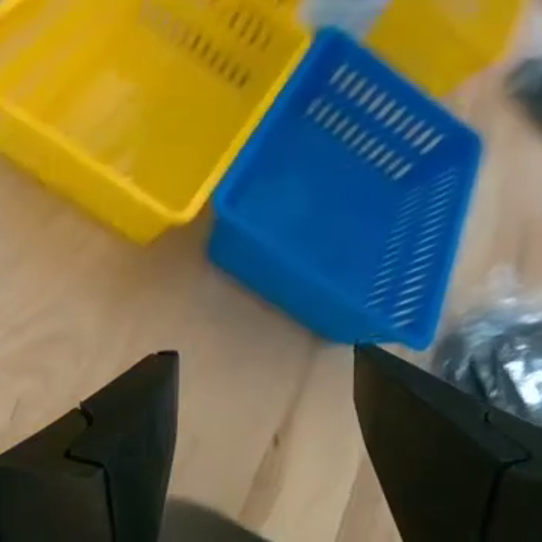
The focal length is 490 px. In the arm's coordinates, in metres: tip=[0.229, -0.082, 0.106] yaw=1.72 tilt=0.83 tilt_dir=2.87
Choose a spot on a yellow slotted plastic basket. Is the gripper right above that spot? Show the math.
Yellow slotted plastic basket: pixel (125, 88)
Spot straight below the gripper: (130, 416)
Error right in the image ≈ -0.015 m
Error up in the image ≈ 0.176 m
Image right, in the arm's axes = (cos(yaw), sin(yaw)) = (cos(1.72), sin(1.72)) = (-0.149, 0.989)
Image up, in the arm's axes = (-sin(yaw), cos(yaw)) = (-0.989, -0.149)
Move = error right × image right + error up × image up = -0.015 × (-0.149, 0.989) + 0.176 × (-0.989, -0.149) = (-0.172, -0.041) m
New position = tip + move = (0.229, -0.082) + (-0.172, -0.041) = (0.057, -0.123) m
Distance to move = √((-0.172)² + (-0.041)²) = 0.177 m
Lined up (within 0.02 m)? 0.177 ≥ 0.02, so no
